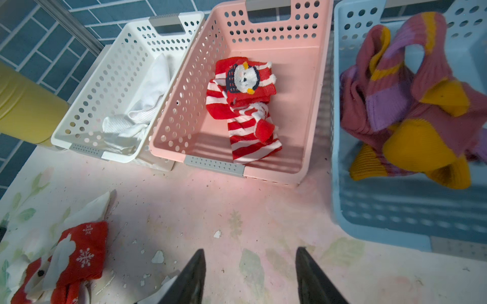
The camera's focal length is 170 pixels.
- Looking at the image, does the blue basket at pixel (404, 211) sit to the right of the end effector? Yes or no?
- Yes.
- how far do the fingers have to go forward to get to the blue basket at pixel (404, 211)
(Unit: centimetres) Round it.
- 10 cm.
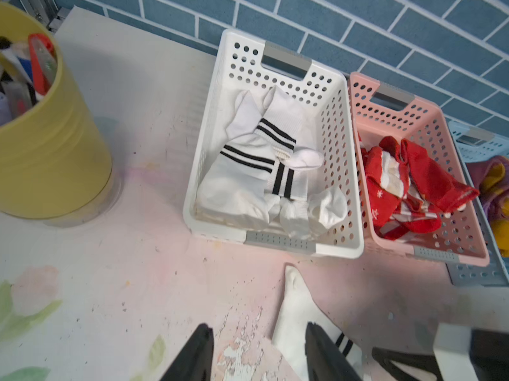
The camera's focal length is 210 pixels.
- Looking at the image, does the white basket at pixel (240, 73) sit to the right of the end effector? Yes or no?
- No.
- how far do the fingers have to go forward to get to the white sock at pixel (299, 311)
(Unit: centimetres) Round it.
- 13 cm.
